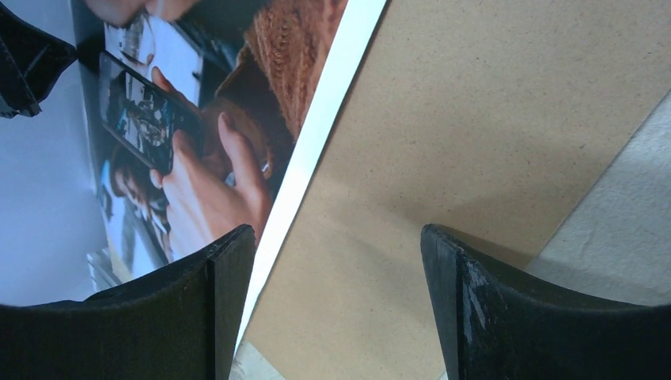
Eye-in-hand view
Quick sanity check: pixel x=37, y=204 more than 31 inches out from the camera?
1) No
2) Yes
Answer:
1
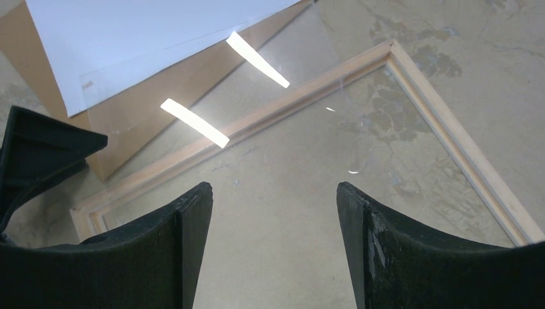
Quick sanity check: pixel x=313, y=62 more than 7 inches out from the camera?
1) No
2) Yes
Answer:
2
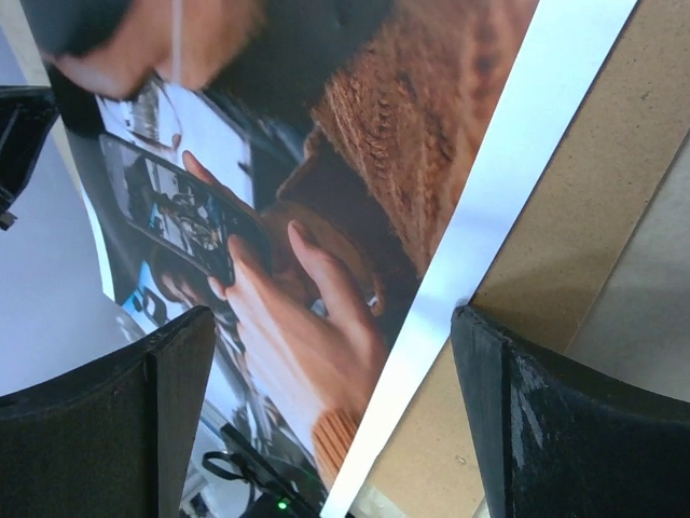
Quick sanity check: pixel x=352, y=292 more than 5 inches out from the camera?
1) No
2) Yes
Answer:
2
